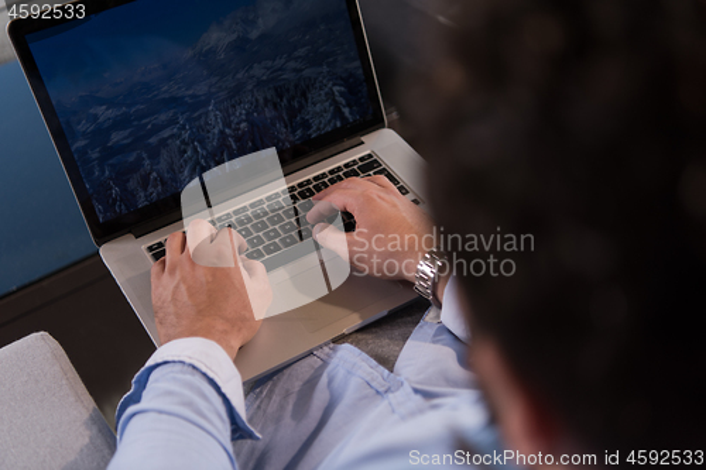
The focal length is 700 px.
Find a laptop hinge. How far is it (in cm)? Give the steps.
Position in the image: (288, 171)
Edge pixels: (133, 233), (362, 140)
Apparent span = √((362 - 133)² + (233 - 140)²) = 247 px
Real span ≈ 27.4 cm
Depth = focal length · real span / apparent span = 700 · 27.4 / 247 = 77.7 cm
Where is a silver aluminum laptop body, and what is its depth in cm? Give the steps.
Position in the image: (304, 318)
Edge pixels: (143, 323), (425, 199)
Apparent span = √((425 - 143)² + (323 - 199)²) = 308 px
Real span ≈ 31.8 cm
Depth = focal length · real span / apparent span = 700 · 31.8 / 308 = 72.3 cm
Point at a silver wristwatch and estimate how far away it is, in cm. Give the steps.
Position in the image: (429, 275)
Edge pixels: (425, 298), (434, 249)
Apparent span = √((434 - 425)² + (298 - 249)²) = 50 px
Real span ≈ 4.9 cm
Depth = focal length · real span / apparent span = 700 · 4.9 / 50 = 68.6 cm
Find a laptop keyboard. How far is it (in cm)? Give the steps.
Position in the image: (290, 216)
Edge pixels: (154, 258), (389, 171)
Apparent span = √((389 - 154)² + (258 - 171)²) = 251 px
Real span ≈ 28.2 cm
Depth = focal length · real span / apparent span = 700 · 28.2 / 251 = 78.6 cm
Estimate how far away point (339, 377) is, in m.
0.65
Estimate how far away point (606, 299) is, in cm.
32.0
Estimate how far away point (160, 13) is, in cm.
70.5
